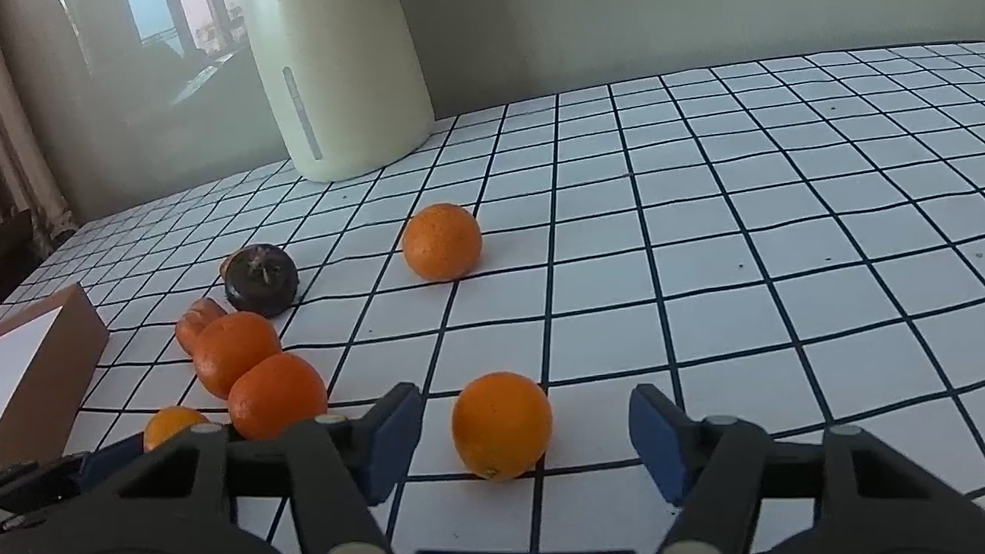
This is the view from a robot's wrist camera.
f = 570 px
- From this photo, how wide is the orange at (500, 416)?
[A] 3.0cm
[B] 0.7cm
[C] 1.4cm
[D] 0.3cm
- [A]
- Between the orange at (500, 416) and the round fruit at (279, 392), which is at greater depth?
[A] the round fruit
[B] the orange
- [A]
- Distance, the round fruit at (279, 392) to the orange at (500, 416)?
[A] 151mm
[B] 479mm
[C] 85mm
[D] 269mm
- [C]
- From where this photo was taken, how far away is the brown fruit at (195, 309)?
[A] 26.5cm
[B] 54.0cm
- [A]
